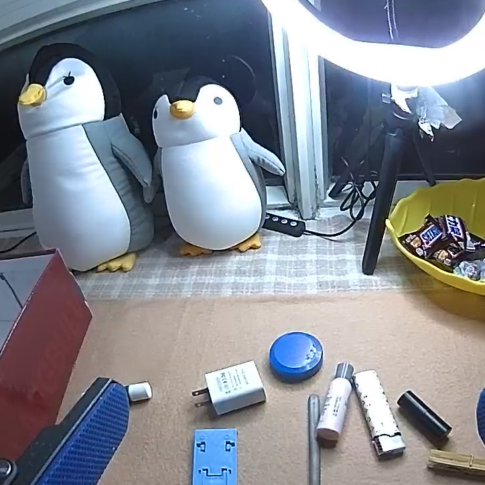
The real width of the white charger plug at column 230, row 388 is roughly 4 centimetres.
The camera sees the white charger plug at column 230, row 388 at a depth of 35 centimetres.
